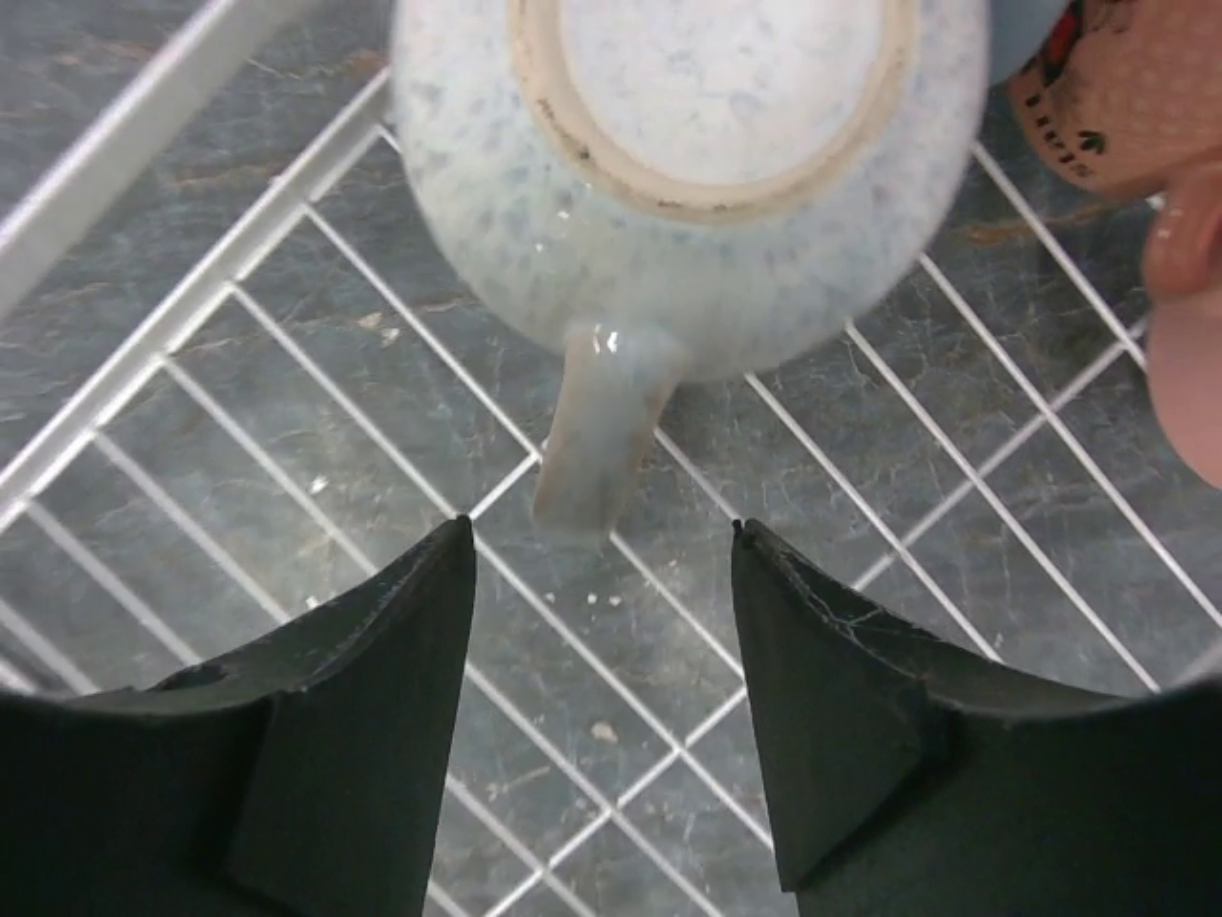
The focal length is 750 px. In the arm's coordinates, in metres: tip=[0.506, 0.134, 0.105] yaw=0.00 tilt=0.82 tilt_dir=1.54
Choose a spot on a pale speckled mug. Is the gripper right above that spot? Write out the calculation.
Pale speckled mug: pixel (676, 186)
Spot straight below the gripper: (601, 545)
Offset right in the image ~ 0.008 m
Offset up in the image ~ 0.057 m
Image right, in the arm's axes = (cos(yaw), sin(yaw)) = (cos(0.00), sin(0.00)) = (1.000, 0.000)
Image up, in the arm's axes = (-sin(yaw), cos(yaw)) = (0.000, 1.000)
Move = offset right * image right + offset up * image up = 0.008 * (1.000, 0.000) + 0.057 * (0.000, 1.000) = (0.008, 0.057) m
Target = tip + move = (0.506, 0.134) + (0.008, 0.057) = (0.514, 0.191) m
Length of the move = sqrt(0.008**2 + 0.057**2) = 0.058 m
Lined up (within 0.02 m)? 0.058 >= 0.02, so no
